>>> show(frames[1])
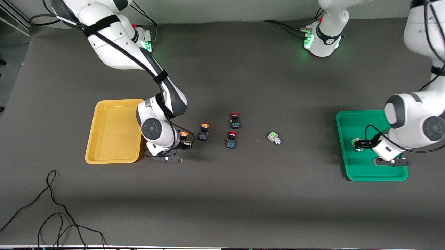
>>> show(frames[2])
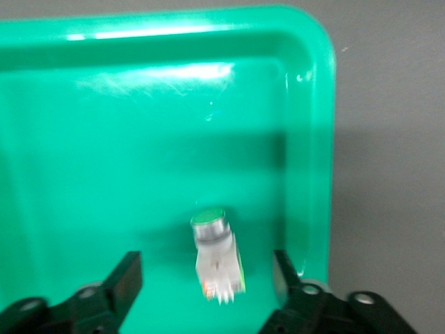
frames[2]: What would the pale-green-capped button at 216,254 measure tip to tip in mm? Roughly 67 millimetres.
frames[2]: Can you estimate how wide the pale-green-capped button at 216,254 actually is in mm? Roughly 31 millimetres.
